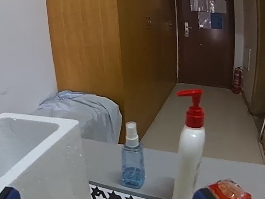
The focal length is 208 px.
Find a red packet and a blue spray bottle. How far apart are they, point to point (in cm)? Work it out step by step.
Red packet: at (228, 193), depth ≈ 30.6 cm
Blue spray bottle: at (132, 163), depth ≈ 36.4 cm
Gap across the image ≈ 17.6 cm
Depth gap = 36.4 - 30.6 = 5.8 cm
Straight-line distance = √(gap across the image² + depth gap²) = √(17.6² + 5.8²) = 18.5 cm
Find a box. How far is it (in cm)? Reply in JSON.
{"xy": [45, 182], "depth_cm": 23.5}
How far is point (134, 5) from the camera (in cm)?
141.0
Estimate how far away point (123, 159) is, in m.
0.37
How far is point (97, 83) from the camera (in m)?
1.50
